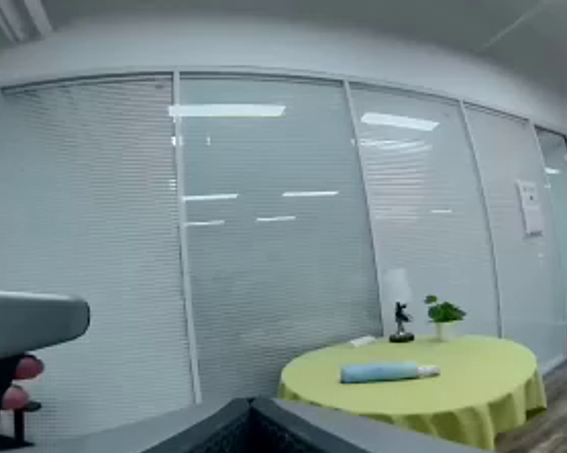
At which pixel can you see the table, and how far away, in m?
(459, 400), 0.718 m

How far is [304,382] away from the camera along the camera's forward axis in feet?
3.450

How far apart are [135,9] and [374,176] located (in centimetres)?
191.7

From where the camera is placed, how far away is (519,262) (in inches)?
89.00

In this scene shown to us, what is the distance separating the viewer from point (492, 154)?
2383 millimetres

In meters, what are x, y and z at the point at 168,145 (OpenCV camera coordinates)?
(-0.622, -0.445, 1.582)

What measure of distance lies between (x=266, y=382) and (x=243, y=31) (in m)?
2.164

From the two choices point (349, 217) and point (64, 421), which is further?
point (349, 217)

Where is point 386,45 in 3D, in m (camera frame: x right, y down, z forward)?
(0.836, -1.433, 2.234)

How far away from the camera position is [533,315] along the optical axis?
223.6cm

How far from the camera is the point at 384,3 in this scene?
7.674ft

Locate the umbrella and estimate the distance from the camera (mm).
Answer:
[390, 374], 965 mm

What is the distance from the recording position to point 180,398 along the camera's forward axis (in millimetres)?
1362

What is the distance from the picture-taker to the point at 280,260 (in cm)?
165.1

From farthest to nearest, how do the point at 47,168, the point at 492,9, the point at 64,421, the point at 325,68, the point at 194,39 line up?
the point at 492,9
the point at 325,68
the point at 194,39
the point at 47,168
the point at 64,421

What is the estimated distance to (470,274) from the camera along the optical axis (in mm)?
2046

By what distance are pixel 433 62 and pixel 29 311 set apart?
3032mm

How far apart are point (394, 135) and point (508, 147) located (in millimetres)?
1363

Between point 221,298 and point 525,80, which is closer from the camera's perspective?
point 221,298
